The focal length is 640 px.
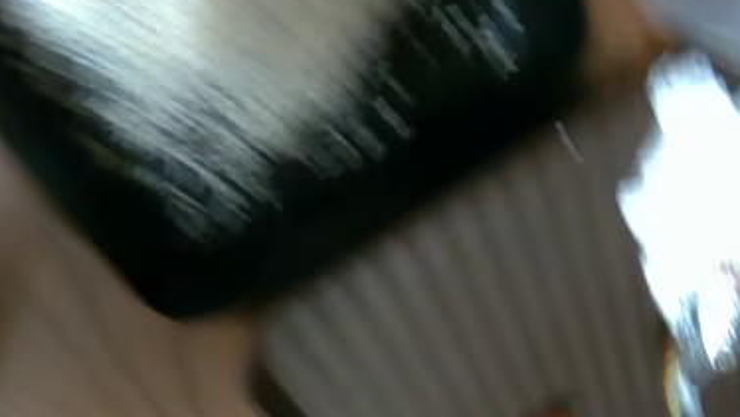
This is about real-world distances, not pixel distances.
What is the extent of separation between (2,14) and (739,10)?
0.30m

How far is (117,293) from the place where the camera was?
26.2 cm

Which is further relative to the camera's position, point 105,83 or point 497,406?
point 497,406

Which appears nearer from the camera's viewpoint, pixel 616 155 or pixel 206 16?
pixel 206 16

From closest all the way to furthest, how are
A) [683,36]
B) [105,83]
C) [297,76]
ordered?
[105,83] → [297,76] → [683,36]

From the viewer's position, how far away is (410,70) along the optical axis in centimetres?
25.9

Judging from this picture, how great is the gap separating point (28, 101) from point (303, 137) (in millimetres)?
98

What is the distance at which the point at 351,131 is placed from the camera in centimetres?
26.3

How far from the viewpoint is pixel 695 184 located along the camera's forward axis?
32.9 centimetres

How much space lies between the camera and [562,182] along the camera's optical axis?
1.050 feet

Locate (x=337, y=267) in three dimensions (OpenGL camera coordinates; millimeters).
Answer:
(-15, -28, -295)

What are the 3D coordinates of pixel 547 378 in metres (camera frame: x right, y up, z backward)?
(0.110, -0.106, -0.397)

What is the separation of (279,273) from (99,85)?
11.0cm

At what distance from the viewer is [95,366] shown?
275mm

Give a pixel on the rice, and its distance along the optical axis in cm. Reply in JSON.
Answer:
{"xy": [248, 32], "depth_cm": 22.8}

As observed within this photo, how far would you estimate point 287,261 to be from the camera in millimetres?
282

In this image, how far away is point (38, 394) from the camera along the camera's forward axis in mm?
272

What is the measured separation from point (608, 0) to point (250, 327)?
8.33 inches
